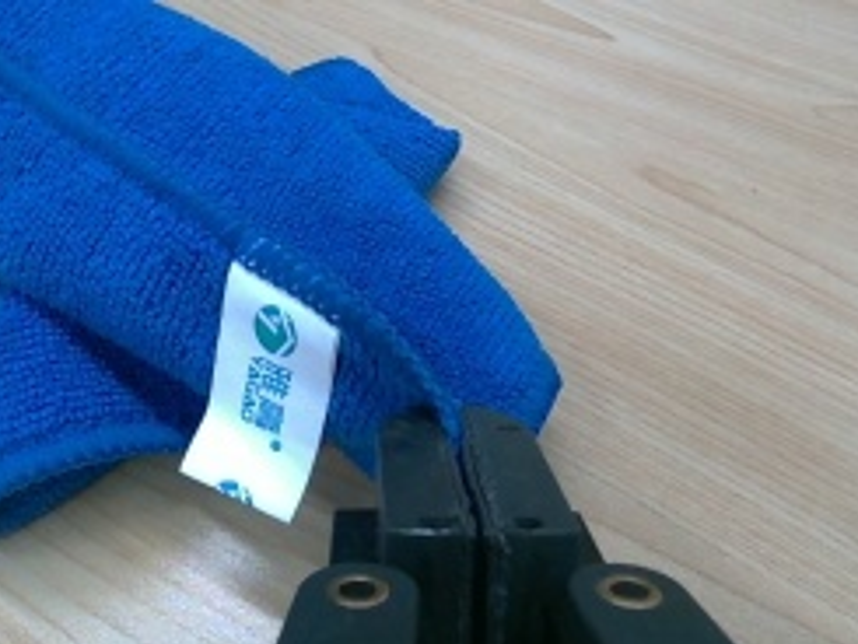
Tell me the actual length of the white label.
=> 0.032 m.
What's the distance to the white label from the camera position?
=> 0.111 m.
